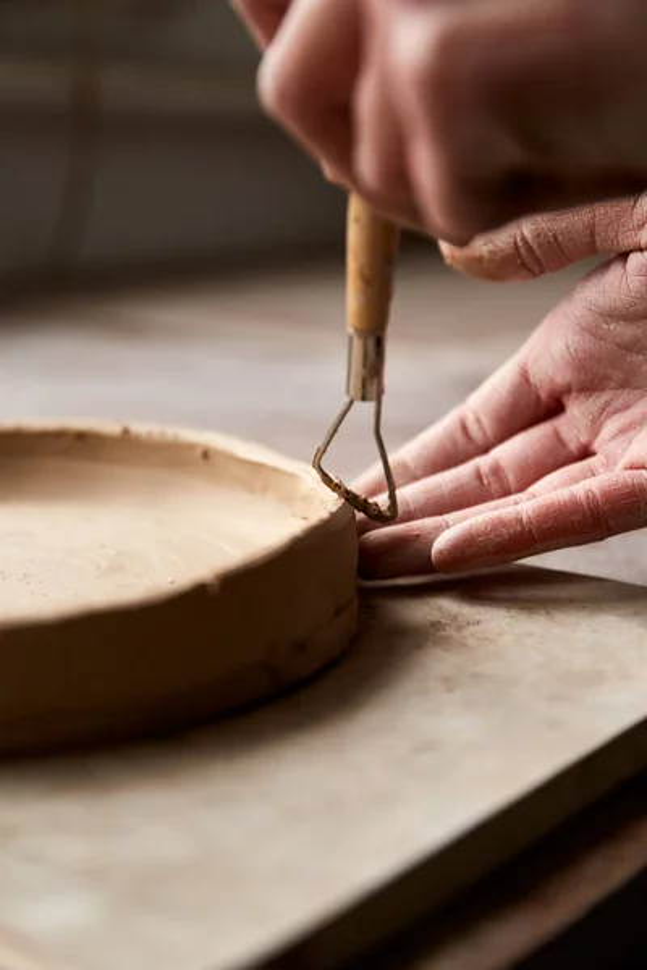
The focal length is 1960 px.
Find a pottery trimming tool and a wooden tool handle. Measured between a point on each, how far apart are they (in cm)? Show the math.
Pottery trimming tool: pixel (364, 343), depth: about 61.7 cm
Wooden tool handle: pixel (369, 269), depth: about 59.6 cm
Offset across the image: about 2.1 cm
Depth offset = 61.7 - 59.6 = 2.1 cm
Distance = sqrt(offset across the image^2 + depth offset^2) = sqrt(2.1^2 + 2.1^2) = 3.0 cm
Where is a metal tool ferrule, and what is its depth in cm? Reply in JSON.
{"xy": [364, 366], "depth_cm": 62.0}
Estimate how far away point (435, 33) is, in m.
0.48
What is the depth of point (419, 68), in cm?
48.0
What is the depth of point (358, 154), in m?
0.51
